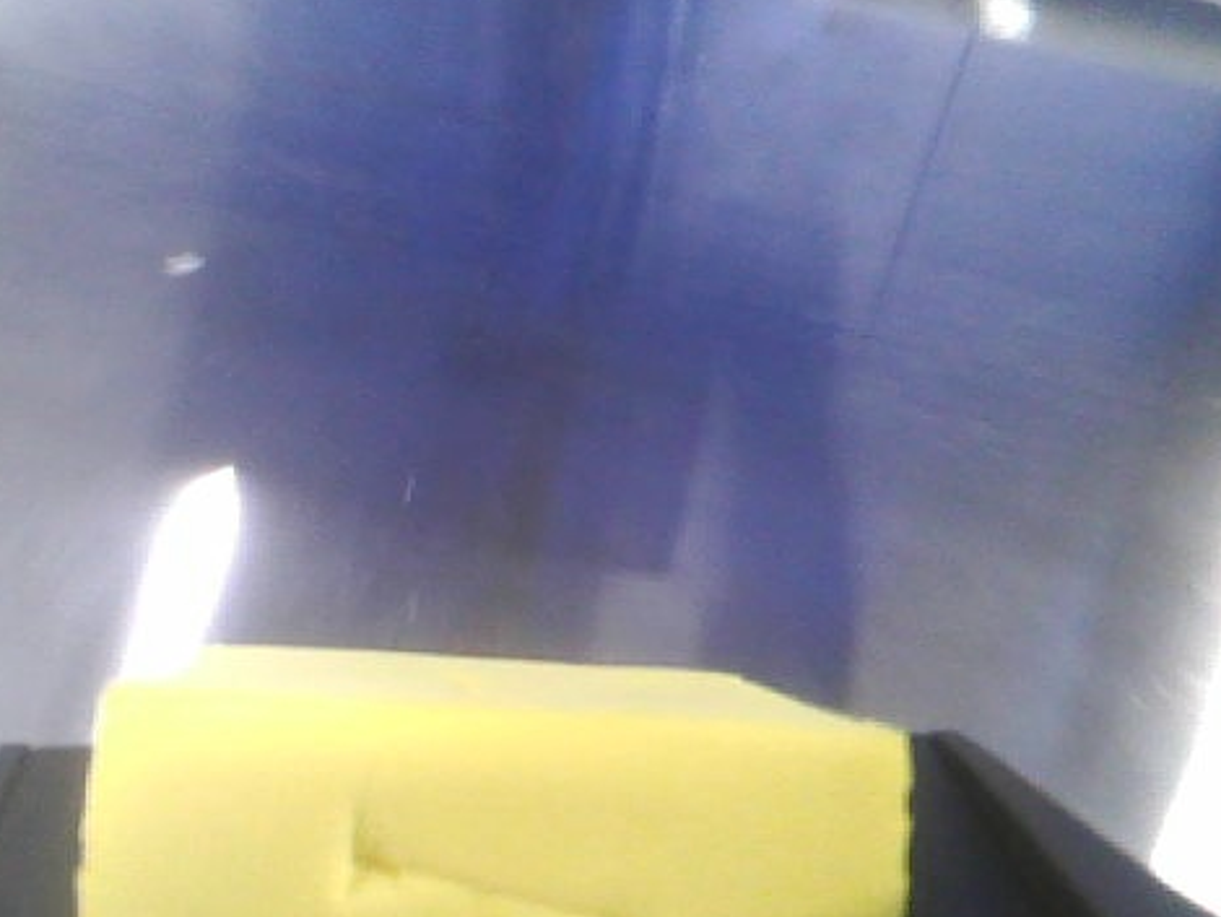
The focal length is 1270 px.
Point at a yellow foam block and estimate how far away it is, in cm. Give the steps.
Location: (414, 900)
Opposite edges: (81, 897), (905, 897)
Span in the image = 905 - 81 = 824 px
Real span ≈ 5.5 cm
Depth = focal length × real span / span in the image = 1270 × 5.5 / 824 = 8.5 cm
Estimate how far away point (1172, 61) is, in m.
0.30
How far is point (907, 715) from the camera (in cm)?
25.3
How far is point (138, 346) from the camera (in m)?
0.28
